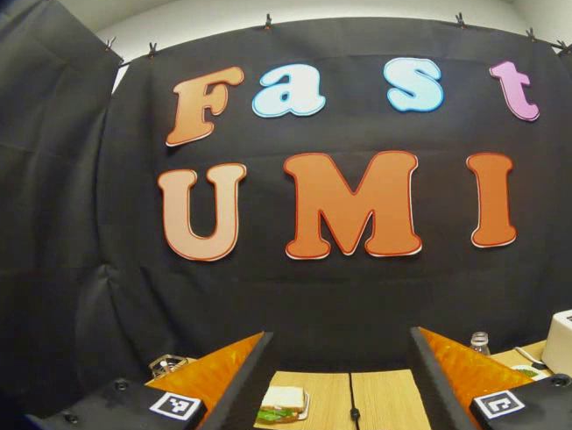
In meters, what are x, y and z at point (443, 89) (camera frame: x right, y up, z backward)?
(0.443, 0.418, -0.633)

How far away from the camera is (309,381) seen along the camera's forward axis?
58.2cm

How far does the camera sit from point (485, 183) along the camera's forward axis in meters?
0.583

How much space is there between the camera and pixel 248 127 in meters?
0.766

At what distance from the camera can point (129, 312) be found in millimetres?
735

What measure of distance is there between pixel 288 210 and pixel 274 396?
507 millimetres

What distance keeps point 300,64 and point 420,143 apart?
469mm

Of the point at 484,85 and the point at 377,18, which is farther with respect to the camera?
the point at 377,18

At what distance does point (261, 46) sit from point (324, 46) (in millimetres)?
229

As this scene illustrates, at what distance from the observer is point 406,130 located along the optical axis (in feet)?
2.138

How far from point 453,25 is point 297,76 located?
0.657 meters

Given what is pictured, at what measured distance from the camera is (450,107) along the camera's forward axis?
62.4 cm

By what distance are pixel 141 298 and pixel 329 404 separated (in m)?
0.650

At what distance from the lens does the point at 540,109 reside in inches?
21.30

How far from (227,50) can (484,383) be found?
3.698ft

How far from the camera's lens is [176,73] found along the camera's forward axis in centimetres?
88.3

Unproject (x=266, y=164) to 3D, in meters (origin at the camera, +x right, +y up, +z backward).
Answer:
(-0.055, 0.153, -0.738)

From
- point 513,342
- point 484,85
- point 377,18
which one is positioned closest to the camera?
point 513,342

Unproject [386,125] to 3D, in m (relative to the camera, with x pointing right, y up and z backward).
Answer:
(0.261, 0.273, -0.667)

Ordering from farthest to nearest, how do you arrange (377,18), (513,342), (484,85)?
(377,18), (484,85), (513,342)

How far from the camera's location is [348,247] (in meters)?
0.666

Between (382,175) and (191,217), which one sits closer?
(382,175)

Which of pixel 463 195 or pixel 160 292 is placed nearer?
pixel 463 195
